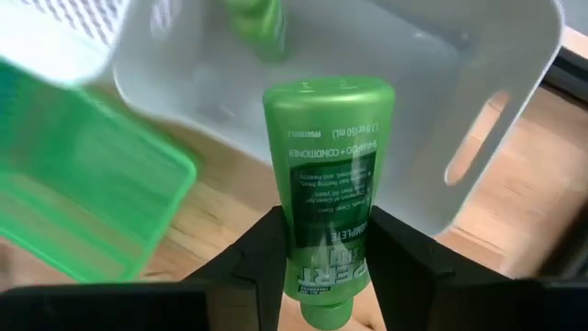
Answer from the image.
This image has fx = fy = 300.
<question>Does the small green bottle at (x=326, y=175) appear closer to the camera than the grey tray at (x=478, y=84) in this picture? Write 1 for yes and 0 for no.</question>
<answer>1</answer>
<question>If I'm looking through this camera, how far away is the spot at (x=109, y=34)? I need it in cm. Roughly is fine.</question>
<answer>14 centimeters</answer>
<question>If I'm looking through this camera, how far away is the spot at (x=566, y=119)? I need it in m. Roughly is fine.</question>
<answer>0.22 meters</answer>
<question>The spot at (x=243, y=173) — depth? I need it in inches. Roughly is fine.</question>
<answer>9 inches</answer>
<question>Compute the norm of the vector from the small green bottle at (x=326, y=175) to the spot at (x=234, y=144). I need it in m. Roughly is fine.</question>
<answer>0.16 meters</answer>
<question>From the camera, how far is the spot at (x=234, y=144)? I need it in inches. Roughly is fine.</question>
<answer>9 inches</answer>
